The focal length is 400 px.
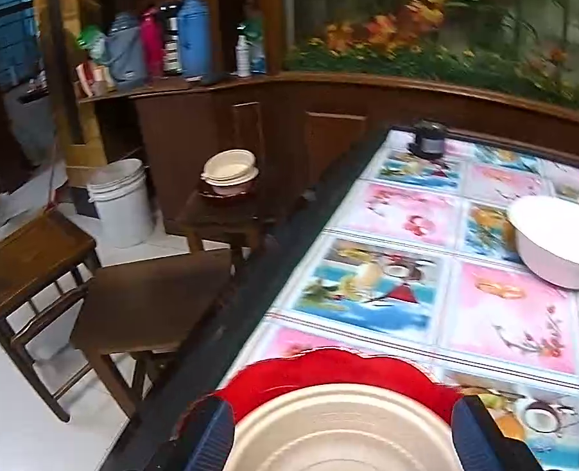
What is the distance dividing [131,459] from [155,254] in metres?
1.66

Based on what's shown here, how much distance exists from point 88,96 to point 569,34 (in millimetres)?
2046

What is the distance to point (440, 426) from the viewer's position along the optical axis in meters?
0.19

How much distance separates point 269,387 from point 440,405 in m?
0.11

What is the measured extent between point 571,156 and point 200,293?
128.4cm

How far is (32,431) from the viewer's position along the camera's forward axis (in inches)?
40.15

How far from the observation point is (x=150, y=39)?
1668 millimetres

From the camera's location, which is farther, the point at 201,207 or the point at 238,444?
the point at 201,207

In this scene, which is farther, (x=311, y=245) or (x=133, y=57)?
(x=133, y=57)

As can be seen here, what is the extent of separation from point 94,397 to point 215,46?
138.0 cm

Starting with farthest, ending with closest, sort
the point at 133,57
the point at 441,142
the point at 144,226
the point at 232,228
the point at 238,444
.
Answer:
the point at 144,226
the point at 133,57
the point at 232,228
the point at 441,142
the point at 238,444

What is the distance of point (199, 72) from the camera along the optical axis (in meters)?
1.57

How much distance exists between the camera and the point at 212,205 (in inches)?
44.06

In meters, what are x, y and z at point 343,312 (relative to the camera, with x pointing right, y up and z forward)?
(0.049, -0.070, 0.354)

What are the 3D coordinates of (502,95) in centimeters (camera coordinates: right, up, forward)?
(71.4, 51.9, 118.4)

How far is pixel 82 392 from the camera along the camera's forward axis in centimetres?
115.3

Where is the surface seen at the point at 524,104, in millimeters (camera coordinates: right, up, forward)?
(773, 481, 1131)

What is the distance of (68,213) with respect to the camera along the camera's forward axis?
231.1cm

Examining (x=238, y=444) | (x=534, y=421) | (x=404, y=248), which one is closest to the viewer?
(x=238, y=444)

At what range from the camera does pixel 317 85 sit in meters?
1.43

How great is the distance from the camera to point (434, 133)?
621 millimetres

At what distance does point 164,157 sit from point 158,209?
428 mm
